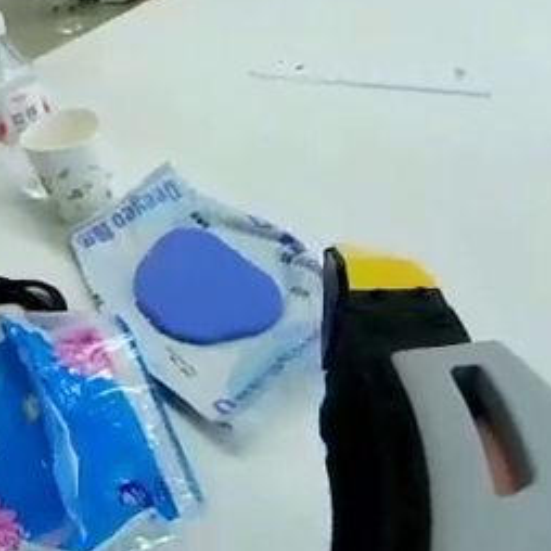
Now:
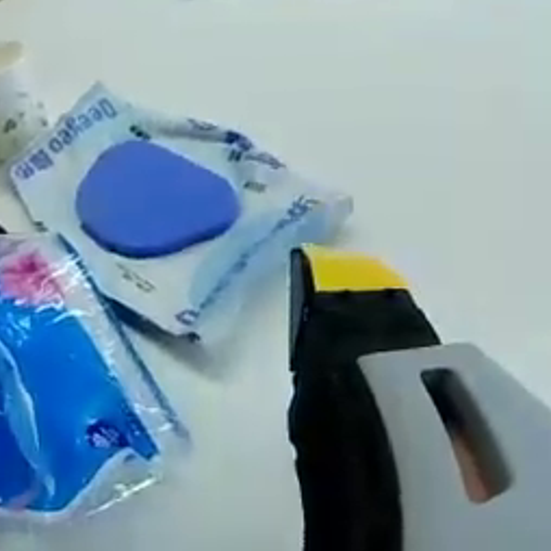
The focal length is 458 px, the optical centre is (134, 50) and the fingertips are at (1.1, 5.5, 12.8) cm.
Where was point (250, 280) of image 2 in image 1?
[284, 381]
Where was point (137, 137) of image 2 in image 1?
[197, 224]
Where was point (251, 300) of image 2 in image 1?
[283, 396]
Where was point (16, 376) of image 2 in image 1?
[66, 437]
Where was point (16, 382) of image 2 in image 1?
[65, 442]
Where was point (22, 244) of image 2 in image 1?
[82, 318]
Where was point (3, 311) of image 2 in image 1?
[57, 377]
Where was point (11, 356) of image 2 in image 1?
[63, 419]
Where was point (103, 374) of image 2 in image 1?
[141, 444]
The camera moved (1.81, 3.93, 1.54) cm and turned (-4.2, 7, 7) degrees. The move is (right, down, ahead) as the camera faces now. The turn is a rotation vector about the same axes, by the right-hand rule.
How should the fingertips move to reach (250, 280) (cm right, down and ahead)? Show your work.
Same point in image 1: (284, 381)
Lens distortion: too large to triangulate
Depth ≈ 17.0 cm
Right of the camera ≈ 4.9 cm
Down from the camera ≈ 9.6 cm
Offset = (right, down, depth) − fingertips = (4.9, 9.6, 17.0) − (1.1, 5.5, 12.8) = (3.8, 4.1, 4.2) cm
Is that point where the fingertips would close? no
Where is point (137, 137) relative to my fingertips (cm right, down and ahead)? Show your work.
Same point in image 1: (197, 224)
Lens distortion: too large to triangulate
Depth ≈ 31.4 cm
Right of the camera = (x − centre x) × depth ÷ focal length = (137 − 134) × 31.4 ÷ 458 = 0.2 cm
Down from the camera = (y − centre y) × depth ÷ focal length = (137 − 50) × 31.4 ÷ 458 = 6.0 cm
Offset = (right, down, depth) − fingertips = (0.2, 6.0, 31.4) − (1.1, 5.5, 12.8) = (-0.9, 0.5, 18.6) cm
Is that point where the fingertips would close? no
